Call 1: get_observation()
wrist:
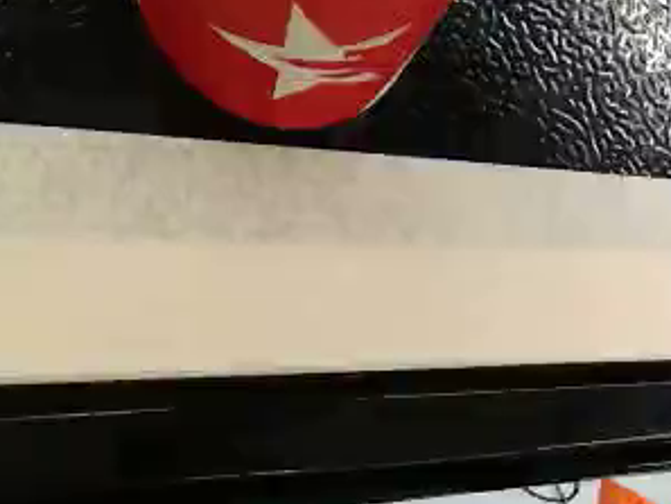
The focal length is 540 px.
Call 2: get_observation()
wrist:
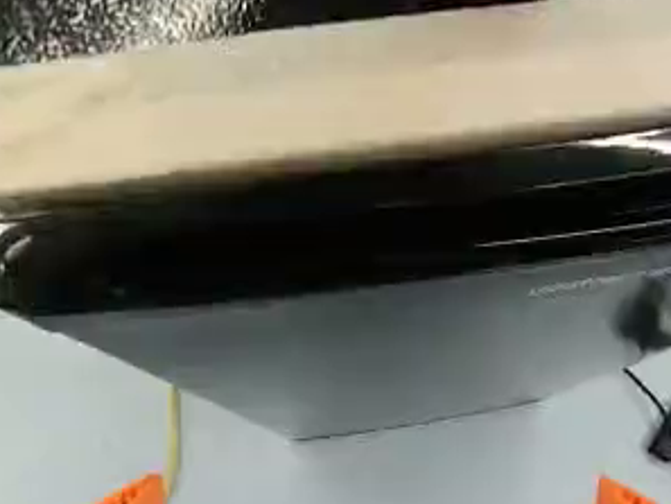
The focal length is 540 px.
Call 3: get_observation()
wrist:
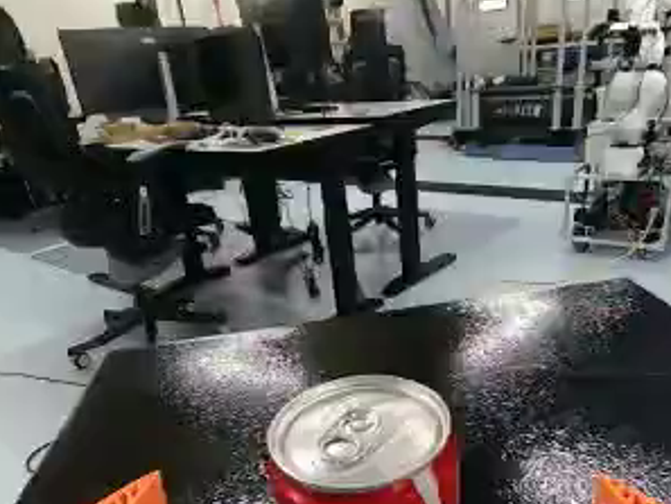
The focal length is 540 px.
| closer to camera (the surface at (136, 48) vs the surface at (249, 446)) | surface at (249, 446) |
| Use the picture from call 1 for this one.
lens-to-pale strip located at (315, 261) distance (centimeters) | 13 |
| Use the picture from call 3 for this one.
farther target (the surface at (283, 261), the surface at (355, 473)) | surface at (283, 261) |
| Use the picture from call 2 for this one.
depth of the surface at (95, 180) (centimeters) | 21 |
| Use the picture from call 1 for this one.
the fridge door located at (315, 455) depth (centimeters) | 12 |
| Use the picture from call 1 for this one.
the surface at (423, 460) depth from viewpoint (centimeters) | 13 |
